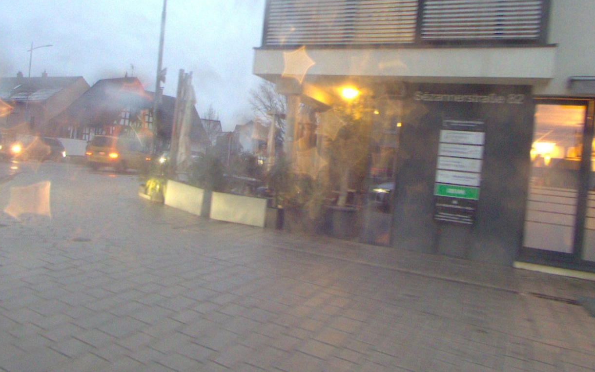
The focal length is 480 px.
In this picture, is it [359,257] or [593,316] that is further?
[359,257]

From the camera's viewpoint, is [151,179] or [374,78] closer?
[374,78]

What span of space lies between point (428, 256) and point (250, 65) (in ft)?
15.3

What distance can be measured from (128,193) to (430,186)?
6.96 metres

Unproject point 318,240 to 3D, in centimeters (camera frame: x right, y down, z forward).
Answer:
(37, 98, 916)

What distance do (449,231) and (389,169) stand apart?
2.70 m

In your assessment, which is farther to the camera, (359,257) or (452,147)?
(452,147)

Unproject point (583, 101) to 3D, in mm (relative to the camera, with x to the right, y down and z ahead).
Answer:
(4551, -1306, 8122)

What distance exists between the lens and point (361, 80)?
29.5 feet

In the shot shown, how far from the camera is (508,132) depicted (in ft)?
27.2

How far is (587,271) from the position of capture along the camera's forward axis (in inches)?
311

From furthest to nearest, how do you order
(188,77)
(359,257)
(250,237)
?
(188,77), (250,237), (359,257)

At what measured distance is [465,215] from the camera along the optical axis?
27.9 feet

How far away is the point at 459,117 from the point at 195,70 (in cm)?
609

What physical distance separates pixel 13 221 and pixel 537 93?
27.5ft

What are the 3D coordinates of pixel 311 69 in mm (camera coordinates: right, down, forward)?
(240, -2064, 8811)

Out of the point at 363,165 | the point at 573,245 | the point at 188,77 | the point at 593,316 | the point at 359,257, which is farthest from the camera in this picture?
the point at 188,77

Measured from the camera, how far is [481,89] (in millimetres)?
8433

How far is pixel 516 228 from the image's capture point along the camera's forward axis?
27.3ft

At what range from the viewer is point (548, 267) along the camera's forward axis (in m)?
8.14

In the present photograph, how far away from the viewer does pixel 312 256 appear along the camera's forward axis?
7.34 m

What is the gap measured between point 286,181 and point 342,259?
2630 millimetres

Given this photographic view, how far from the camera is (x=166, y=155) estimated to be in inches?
436
